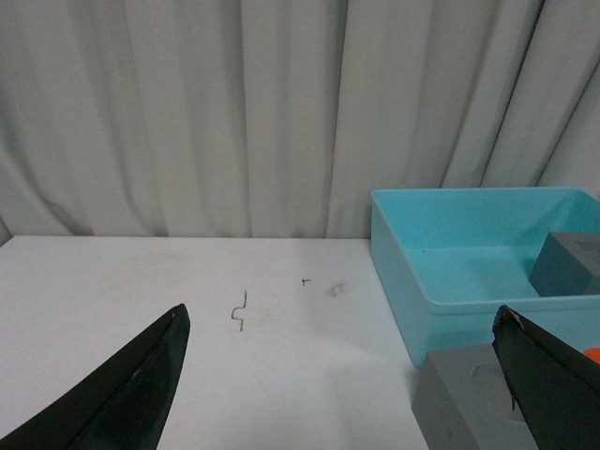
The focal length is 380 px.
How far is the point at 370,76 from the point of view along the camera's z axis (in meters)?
0.45

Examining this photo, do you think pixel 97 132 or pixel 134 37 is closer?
pixel 134 37

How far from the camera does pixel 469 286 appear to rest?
510mm

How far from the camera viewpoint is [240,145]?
0.51m

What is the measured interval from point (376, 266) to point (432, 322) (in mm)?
190

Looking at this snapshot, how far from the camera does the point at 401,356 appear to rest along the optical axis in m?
0.41

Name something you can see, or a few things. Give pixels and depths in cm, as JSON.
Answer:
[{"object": "round-recess cube", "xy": [464, 403], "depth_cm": 27.2}]

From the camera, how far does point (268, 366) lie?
39.8cm

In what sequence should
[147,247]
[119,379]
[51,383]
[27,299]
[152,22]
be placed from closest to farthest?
[119,379] → [51,383] → [152,22] → [27,299] → [147,247]

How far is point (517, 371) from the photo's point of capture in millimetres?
90

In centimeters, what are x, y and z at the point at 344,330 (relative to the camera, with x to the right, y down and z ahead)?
(5.3, 11.8, 44.1)

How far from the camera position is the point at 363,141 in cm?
49.8

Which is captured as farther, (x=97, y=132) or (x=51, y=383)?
(x=97, y=132)

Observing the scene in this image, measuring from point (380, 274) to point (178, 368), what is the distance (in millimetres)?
442

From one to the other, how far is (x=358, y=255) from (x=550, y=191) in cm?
29.7

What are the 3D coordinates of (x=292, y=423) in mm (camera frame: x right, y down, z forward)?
(-6, 178, 344)

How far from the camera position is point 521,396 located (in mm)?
89

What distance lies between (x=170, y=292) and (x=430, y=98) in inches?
16.88
